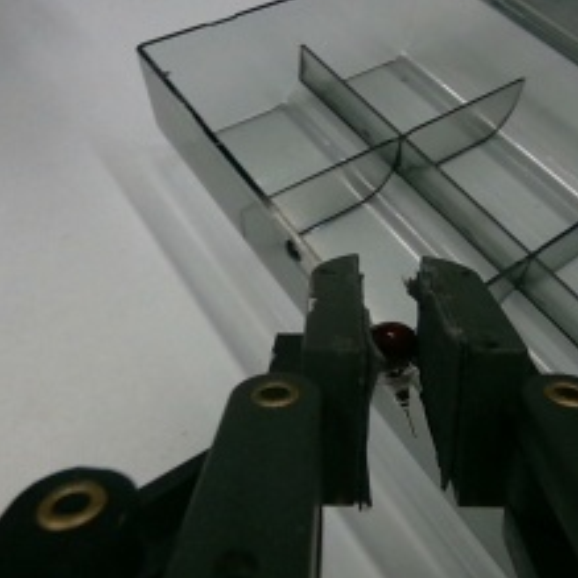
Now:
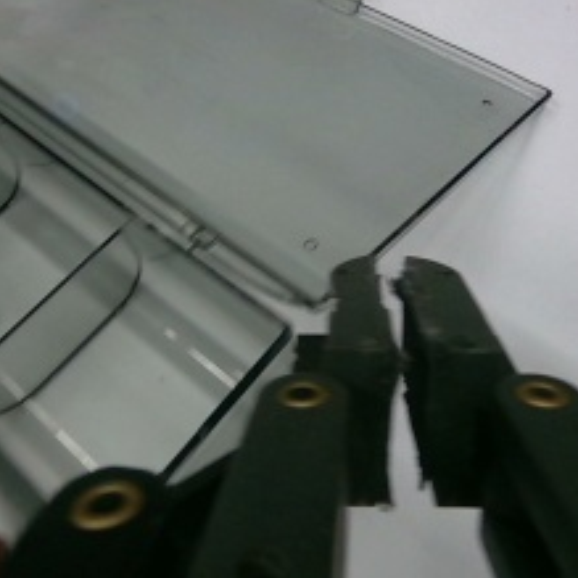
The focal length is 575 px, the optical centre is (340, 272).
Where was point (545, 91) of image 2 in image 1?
out of view
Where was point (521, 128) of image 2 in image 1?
out of view
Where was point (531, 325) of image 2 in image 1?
out of view
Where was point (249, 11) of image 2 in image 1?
out of view
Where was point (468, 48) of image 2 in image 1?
out of view
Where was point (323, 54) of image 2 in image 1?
out of view
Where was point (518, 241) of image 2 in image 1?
out of view
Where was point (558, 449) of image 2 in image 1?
on the gripper
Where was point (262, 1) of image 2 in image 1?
out of view
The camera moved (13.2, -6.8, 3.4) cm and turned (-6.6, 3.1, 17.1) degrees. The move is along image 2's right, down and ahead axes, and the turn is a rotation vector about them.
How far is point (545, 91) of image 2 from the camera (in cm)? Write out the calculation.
In image 1: out of view, so can't triangulate
Estimated depth ≈ 19.5 cm
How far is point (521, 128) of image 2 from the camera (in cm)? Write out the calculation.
In image 1: out of view, so can't triangulate
Estimated depth ≈ 18.8 cm
